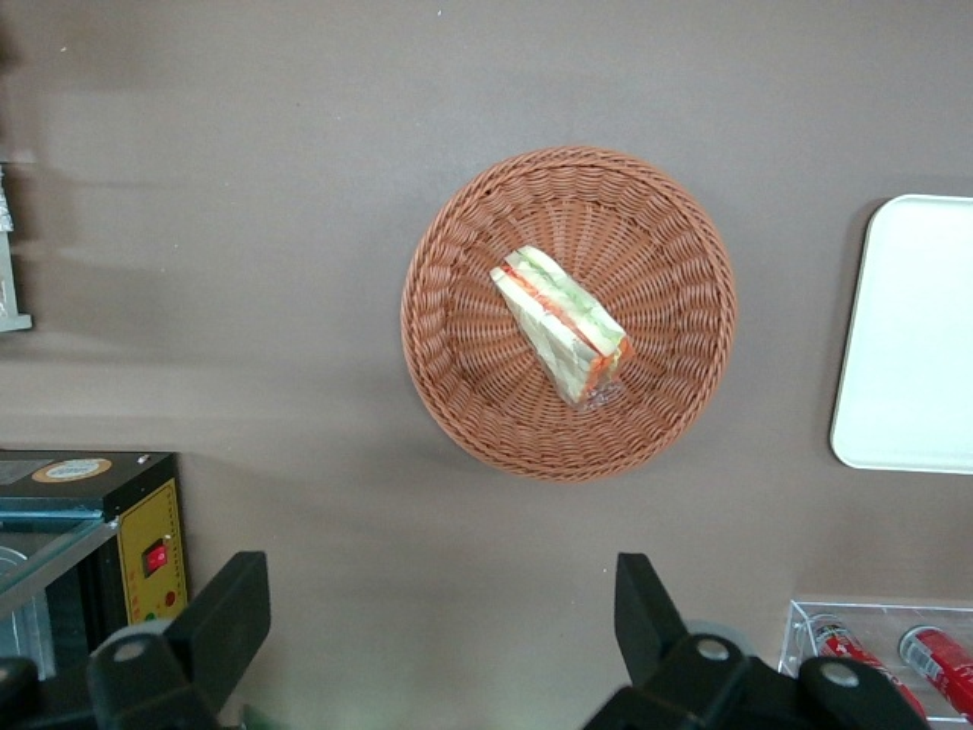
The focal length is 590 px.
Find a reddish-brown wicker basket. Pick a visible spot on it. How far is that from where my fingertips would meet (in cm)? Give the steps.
Where the fingertips would meet: at (446, 562), depth ≈ 16.3 cm
Reddish-brown wicker basket: at (616, 221), depth ≈ 54.0 cm
Ahead = object depth − fingertip depth = 54.0 − 16.3 = 37.7 cm
Right of the fingertips ≈ 12.7 cm
Down from the fingertips ≈ -19.1 cm
Straight-line distance = √(ahead² + right² + down²) = √(37.7² + 12.7² + (-19.1)²) = 44.1 cm
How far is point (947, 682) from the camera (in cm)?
57.2
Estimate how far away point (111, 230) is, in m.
0.556
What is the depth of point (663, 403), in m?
0.554
